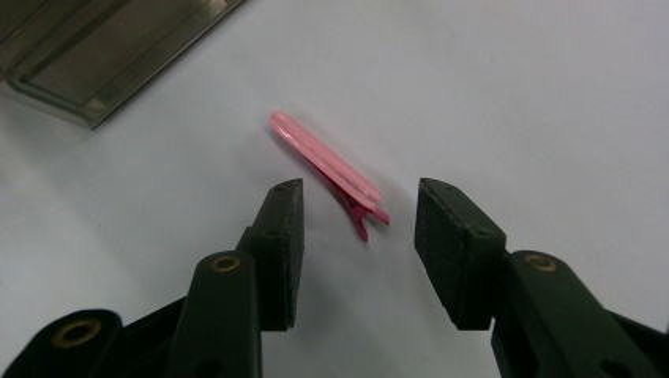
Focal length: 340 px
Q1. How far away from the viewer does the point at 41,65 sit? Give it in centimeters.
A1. 8.5 cm from the camera.

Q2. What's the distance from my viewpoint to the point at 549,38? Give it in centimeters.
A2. It's roughly 12.6 cm from the lens.

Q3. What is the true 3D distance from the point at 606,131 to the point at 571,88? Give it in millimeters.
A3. Estimated: 20 mm.

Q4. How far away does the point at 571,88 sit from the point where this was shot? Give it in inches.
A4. Its depth is about 4.9 in.

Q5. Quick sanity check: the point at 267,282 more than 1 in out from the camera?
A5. Yep

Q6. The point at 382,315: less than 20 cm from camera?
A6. Yep

